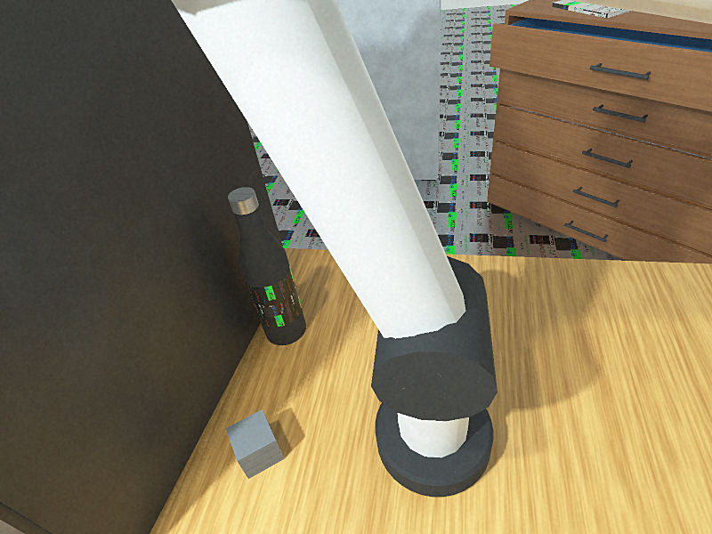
The depth at the cube at pixel (254, 444) is 47.8 centimeters.
Relative to the point at (400, 182), the bottle at pixel (266, 272) is further back by 27.0 centimeters.
In this image, the depth of the point at (672, 173) is roughly 125.6 centimeters.
